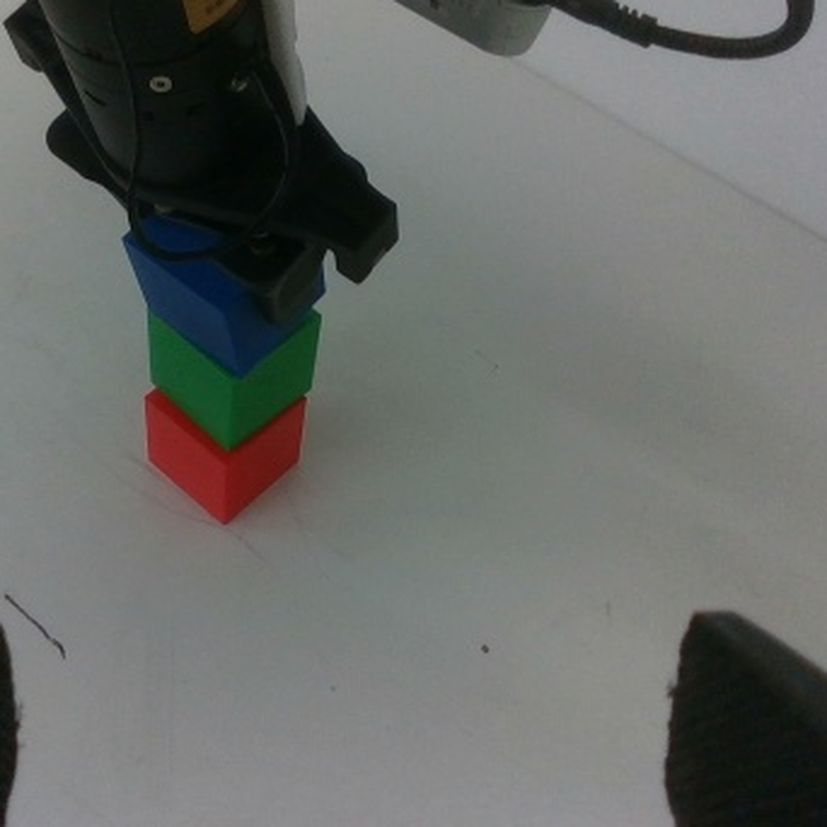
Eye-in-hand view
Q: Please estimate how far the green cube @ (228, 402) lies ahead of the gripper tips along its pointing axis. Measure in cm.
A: 29.7 centimeters
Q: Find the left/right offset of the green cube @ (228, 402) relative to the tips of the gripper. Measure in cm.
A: left 3.2 centimeters
